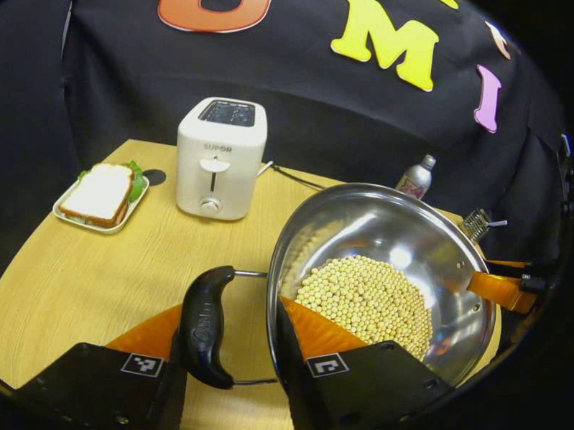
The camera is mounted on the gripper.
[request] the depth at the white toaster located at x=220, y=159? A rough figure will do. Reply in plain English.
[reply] 259 millimetres from the camera.
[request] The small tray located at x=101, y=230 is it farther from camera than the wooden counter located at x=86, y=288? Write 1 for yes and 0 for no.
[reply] 1
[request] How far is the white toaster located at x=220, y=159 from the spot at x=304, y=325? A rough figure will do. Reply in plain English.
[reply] ~225 millimetres
